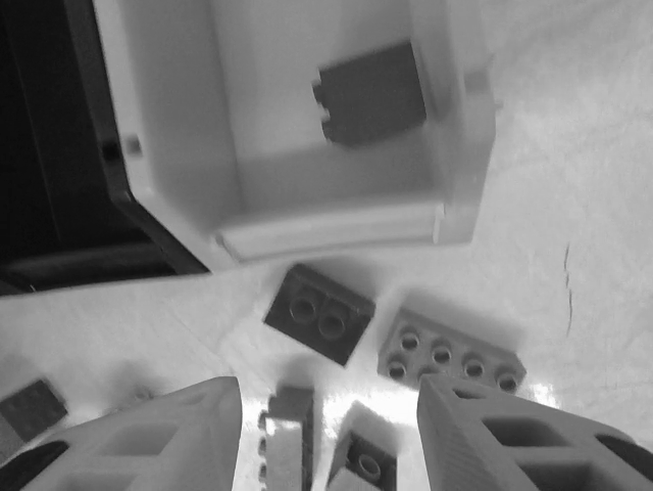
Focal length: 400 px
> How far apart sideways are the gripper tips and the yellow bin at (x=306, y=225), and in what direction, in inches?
Left 0.3 inches.
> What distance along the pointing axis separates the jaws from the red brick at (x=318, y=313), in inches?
About 3.8 inches.
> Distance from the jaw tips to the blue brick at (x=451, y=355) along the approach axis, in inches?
About 3.1 inches.
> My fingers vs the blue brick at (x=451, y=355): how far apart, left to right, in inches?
Right 2.3 inches.
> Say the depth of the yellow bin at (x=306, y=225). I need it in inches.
About 6.6 inches.
